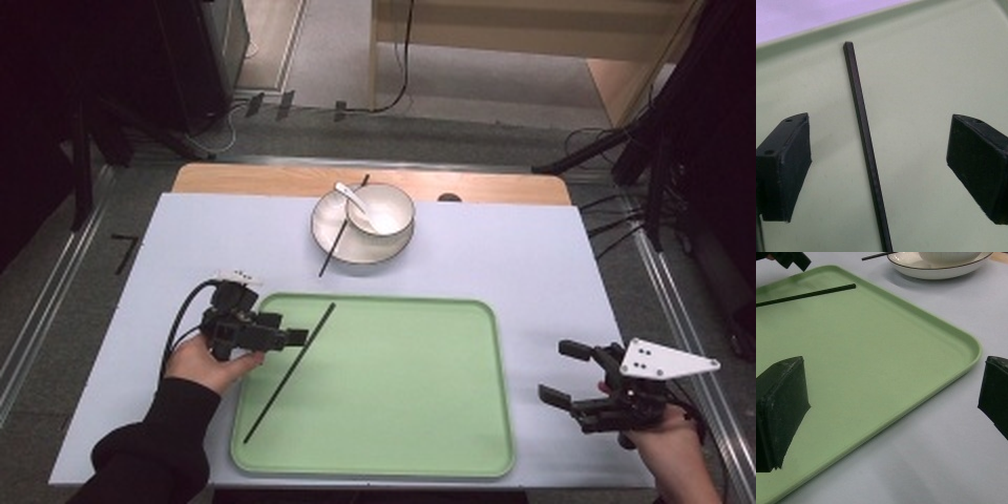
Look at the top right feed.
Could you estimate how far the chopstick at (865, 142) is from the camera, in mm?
149 millimetres.
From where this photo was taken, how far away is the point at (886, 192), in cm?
14.7 centimetres.
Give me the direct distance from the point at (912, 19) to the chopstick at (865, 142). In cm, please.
13.8 centimetres.
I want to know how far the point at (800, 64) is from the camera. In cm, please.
14.3 centimetres.
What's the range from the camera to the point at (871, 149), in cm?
15.0 centimetres.
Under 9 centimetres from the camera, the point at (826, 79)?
No.
